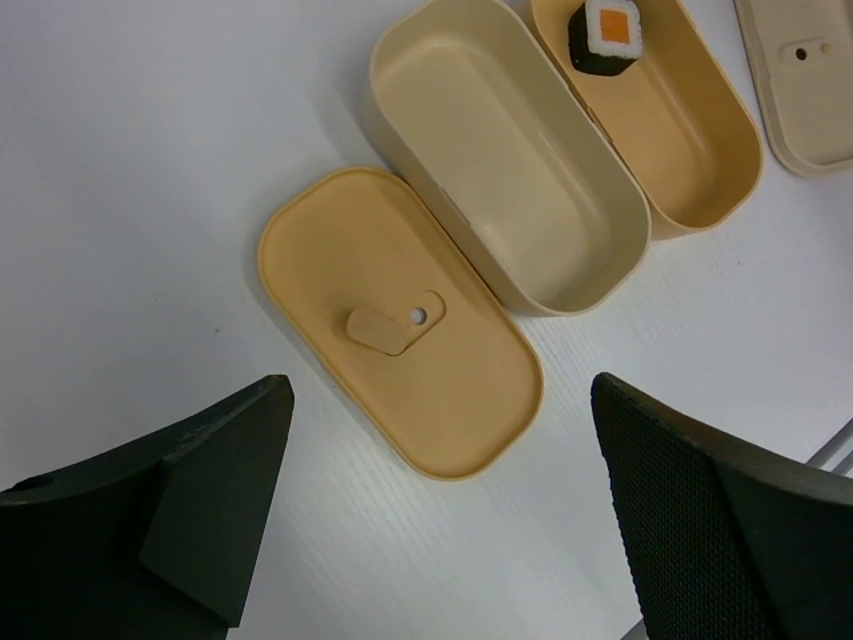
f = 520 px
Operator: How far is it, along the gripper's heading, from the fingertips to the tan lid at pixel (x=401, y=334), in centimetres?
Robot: 10 cm or so.
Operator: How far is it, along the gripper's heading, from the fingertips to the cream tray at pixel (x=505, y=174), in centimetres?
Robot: 20 cm or so.
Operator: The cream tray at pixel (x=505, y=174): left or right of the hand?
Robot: The answer is right.
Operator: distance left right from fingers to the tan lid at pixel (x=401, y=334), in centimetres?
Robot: 2 cm to the left, roughly.
